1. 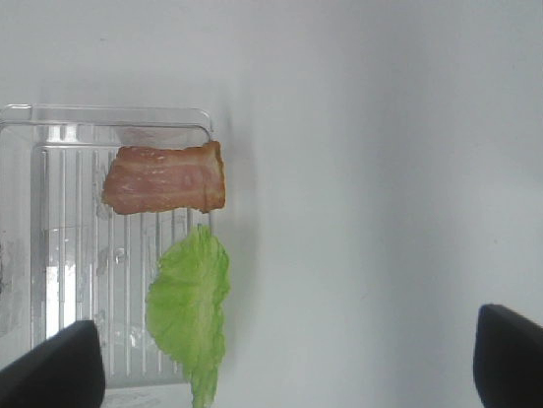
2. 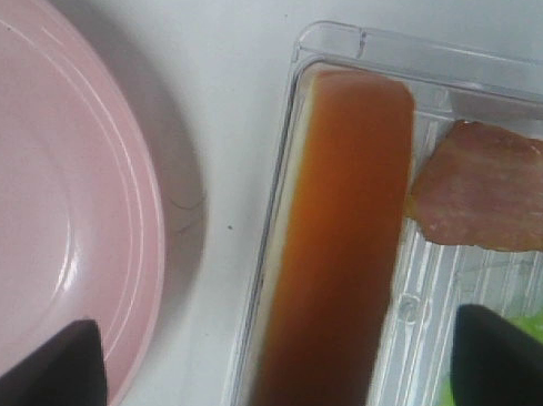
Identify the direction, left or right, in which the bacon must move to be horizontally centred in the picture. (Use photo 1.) right
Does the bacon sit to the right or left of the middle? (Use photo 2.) right
